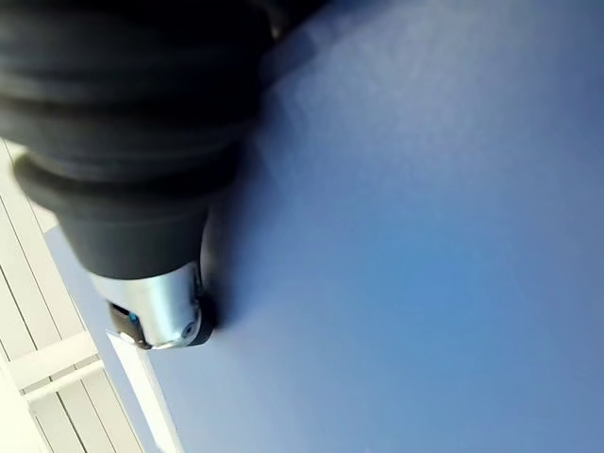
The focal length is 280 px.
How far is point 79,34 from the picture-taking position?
0.079 metres

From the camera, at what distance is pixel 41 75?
0.091 meters

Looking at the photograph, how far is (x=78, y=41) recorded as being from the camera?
7.8 centimetres

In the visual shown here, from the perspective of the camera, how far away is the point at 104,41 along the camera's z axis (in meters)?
0.079

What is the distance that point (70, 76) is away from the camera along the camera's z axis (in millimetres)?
83
